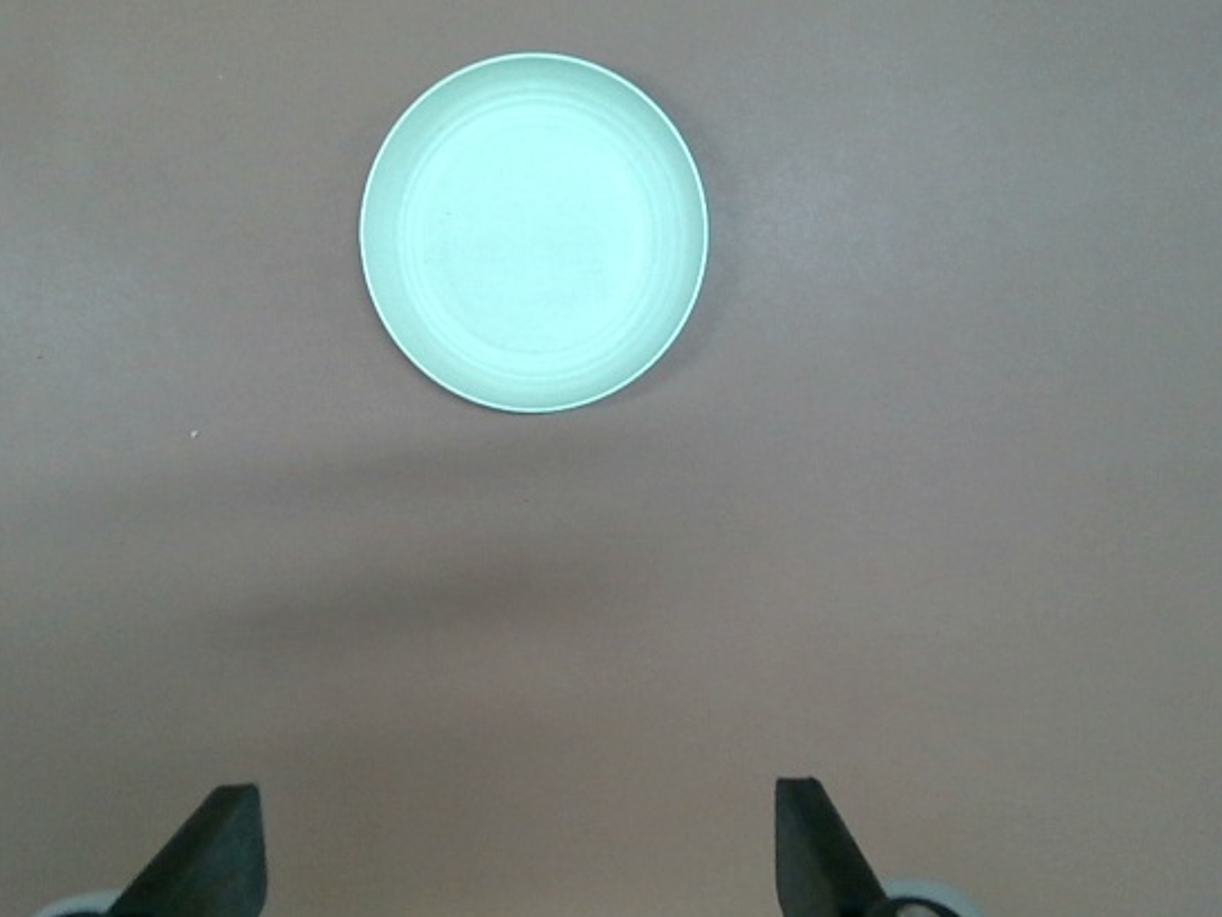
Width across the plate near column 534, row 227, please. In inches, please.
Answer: 8.9 in wide.
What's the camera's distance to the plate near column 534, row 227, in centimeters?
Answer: About 57.8 cm from the camera.
